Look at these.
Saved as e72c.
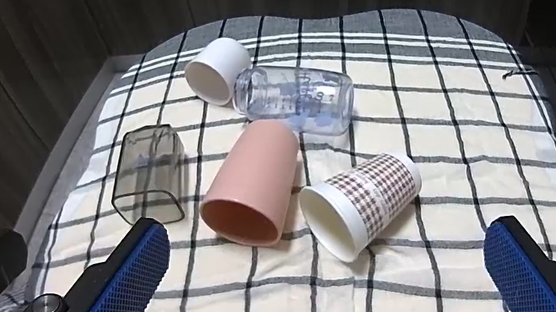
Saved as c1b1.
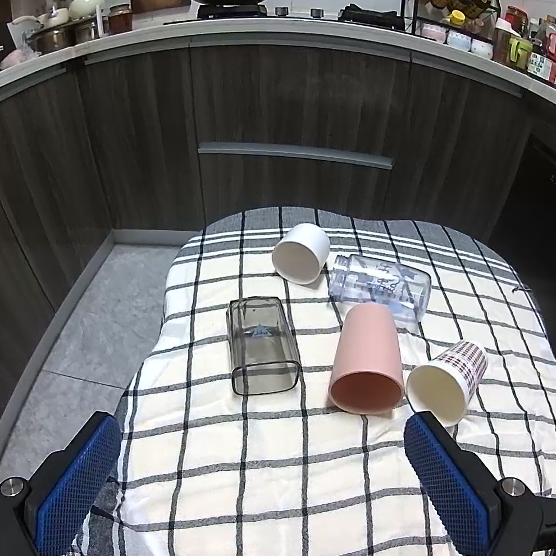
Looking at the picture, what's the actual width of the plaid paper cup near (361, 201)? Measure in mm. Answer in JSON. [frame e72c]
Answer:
{"result_mm": 61}
